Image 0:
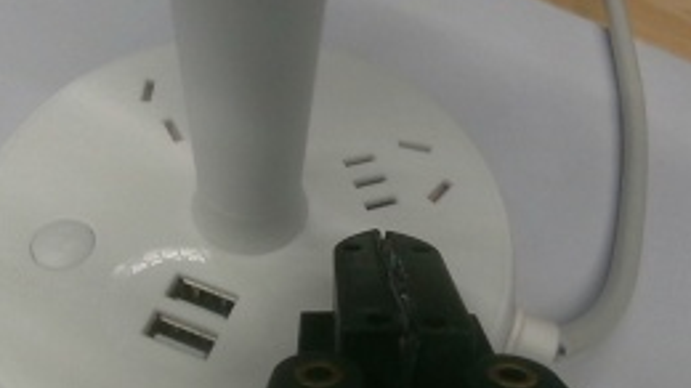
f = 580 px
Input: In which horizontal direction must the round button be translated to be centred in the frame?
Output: Right
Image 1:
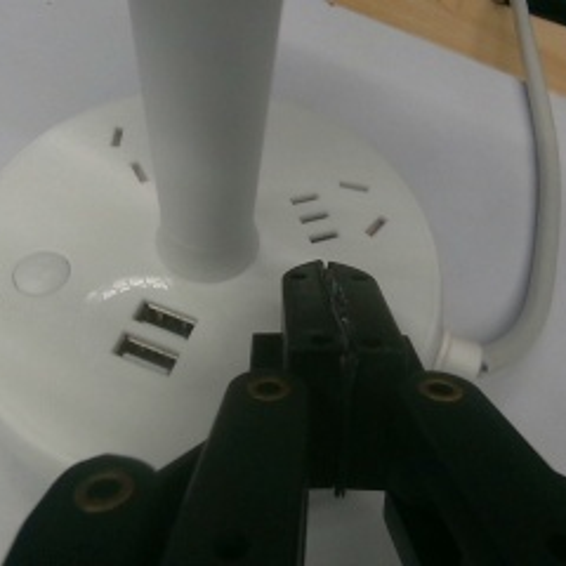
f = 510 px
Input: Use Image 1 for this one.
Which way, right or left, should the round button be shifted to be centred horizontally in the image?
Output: Right
